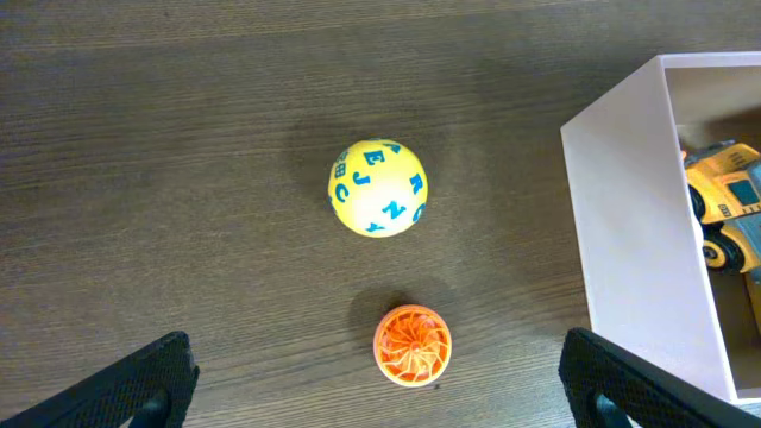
Out of reach or not: with a 30 cm straight-line reach from the fingertips, is the orange ribbed disc toy out of reach?
No.
As the camera sees it, how much left or right, up or down, and forward or back does the orange ribbed disc toy @ 413,338 need to travel to get to the lettered yellow ball @ 378,182?
2.2 cm left, 10.0 cm up and 2.0 cm back.
